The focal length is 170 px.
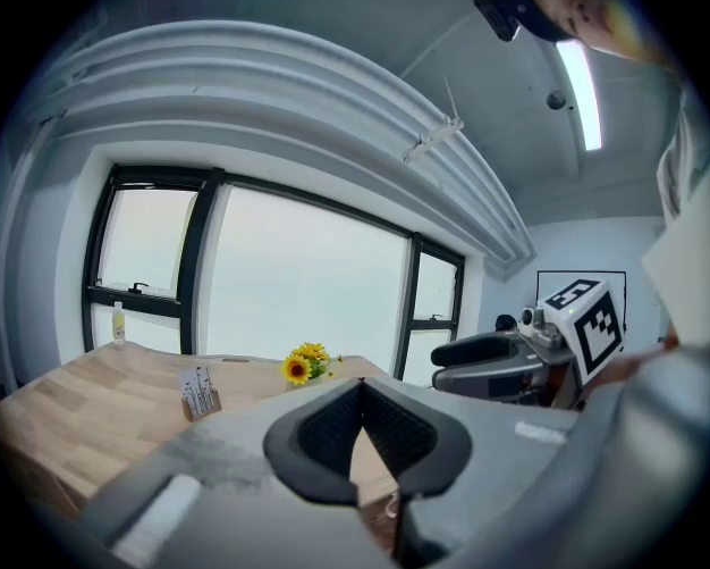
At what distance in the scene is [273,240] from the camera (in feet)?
3.444

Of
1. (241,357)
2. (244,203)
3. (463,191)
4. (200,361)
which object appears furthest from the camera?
(463,191)

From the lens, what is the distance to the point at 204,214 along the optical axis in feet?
2.521

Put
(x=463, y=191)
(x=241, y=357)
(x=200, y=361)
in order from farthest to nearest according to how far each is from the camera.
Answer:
(x=463, y=191), (x=241, y=357), (x=200, y=361)

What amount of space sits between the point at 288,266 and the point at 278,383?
0.749 metres

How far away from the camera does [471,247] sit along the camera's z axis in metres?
1.604

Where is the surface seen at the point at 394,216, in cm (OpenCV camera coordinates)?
(31.5, -55.1, 131.2)

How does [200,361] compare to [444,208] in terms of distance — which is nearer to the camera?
[200,361]

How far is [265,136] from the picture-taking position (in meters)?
0.711

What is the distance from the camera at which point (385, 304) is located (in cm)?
146.4

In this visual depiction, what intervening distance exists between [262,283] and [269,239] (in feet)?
0.965

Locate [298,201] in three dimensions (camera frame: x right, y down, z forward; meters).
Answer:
(-0.395, -0.588, 1.112)

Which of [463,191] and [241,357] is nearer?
[241,357]

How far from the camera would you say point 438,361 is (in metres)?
0.190

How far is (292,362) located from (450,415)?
0.506 metres

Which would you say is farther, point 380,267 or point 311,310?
point 380,267

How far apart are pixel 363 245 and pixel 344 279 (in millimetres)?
325

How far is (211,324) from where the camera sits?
2.871 ft

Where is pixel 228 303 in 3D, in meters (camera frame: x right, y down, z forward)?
(-0.794, 0.119, 0.928)

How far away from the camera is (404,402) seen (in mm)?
74

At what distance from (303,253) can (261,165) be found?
61.7 cm

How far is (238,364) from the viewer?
62.1 cm

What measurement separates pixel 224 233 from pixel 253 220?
0.675 feet
